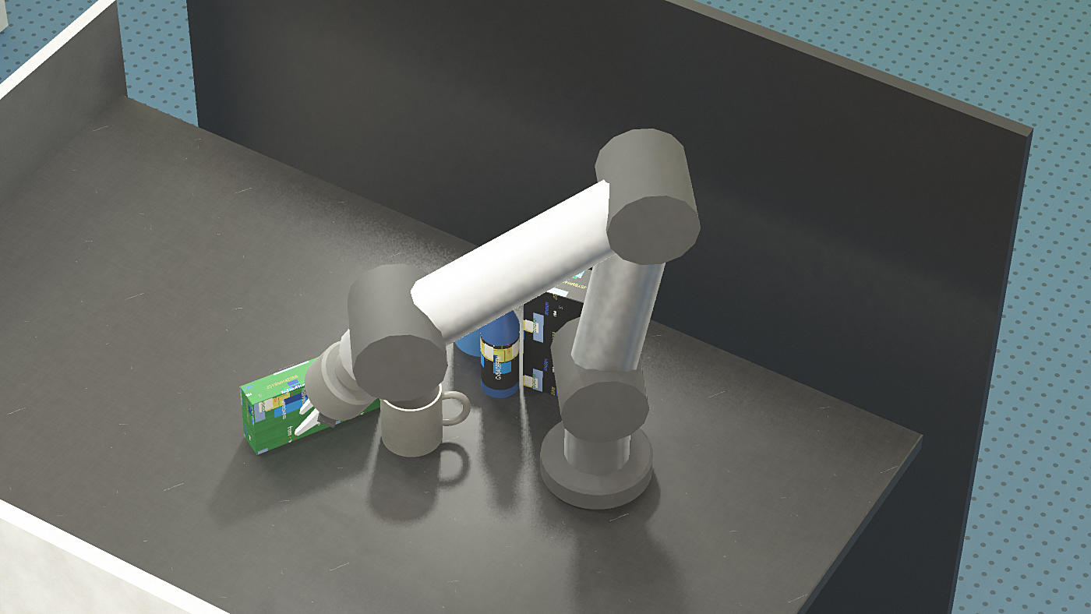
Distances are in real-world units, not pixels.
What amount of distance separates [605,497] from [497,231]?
739mm

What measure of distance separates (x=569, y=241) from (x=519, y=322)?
0.415 metres

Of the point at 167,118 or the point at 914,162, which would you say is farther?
the point at 167,118

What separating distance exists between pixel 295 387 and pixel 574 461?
1.209ft

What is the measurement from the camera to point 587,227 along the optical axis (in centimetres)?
334.9

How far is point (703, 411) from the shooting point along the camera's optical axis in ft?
12.446

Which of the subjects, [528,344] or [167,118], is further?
[167,118]

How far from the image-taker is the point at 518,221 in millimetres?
4242

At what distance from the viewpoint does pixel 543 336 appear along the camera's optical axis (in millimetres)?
3743

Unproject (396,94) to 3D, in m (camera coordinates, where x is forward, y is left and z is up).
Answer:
(4.215, 0.218, 0.310)

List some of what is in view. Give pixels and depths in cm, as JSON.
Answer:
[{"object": "bottle", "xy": [500, 356], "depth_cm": 375.3}]

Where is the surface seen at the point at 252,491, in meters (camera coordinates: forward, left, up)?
(3.684, 0.374, -0.235)

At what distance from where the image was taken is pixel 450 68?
411.8 centimetres

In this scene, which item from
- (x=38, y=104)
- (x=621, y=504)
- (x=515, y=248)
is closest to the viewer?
(x=515, y=248)

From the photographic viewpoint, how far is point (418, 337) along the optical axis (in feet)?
10.843

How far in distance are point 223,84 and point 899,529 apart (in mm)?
1226

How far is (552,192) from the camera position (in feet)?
13.657

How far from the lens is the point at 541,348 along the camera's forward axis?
376.0 centimetres
